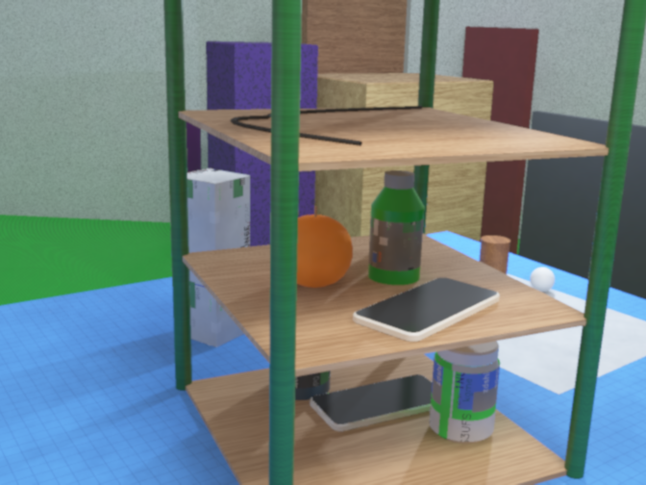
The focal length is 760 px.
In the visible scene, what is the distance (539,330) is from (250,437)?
1.020 ft

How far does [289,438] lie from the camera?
0.57 m

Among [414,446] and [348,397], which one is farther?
[348,397]

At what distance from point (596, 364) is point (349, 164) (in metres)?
0.32

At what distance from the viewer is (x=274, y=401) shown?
0.56 m

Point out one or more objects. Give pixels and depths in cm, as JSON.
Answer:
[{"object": "phone", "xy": [426, 309], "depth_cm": 67.2}, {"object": "ball", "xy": [542, 279], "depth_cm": 121.2}, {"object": "bottle", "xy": [396, 231], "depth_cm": 74.2}]

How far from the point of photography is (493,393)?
2.482 ft

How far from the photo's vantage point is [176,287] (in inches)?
33.26

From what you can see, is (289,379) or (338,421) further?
(338,421)

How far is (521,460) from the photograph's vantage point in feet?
2.42

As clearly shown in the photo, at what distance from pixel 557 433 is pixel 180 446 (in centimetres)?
39.4

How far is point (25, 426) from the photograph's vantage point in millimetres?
797

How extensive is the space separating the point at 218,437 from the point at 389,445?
173 mm

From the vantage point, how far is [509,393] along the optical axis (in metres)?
0.89

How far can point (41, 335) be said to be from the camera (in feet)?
3.36

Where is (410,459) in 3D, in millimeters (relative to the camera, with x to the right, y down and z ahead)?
(86, 212, 737)

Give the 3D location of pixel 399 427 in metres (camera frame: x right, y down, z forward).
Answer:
(0.080, 0.195, 0.795)

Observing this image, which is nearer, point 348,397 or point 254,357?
point 348,397
